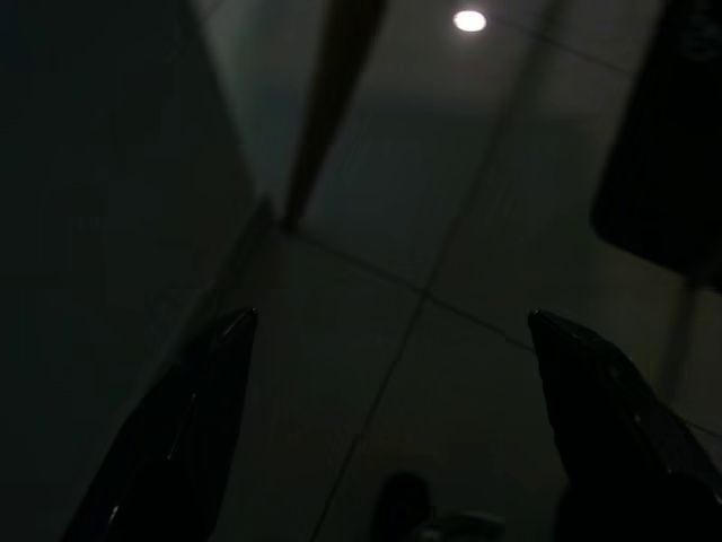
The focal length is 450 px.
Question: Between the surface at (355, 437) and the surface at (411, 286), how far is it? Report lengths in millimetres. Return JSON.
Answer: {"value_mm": 232}

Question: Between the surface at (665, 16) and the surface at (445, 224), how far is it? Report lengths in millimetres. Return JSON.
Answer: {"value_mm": 613}

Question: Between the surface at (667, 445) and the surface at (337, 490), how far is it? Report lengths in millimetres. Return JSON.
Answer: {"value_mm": 593}

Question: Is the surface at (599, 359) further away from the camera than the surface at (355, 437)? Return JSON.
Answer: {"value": false}

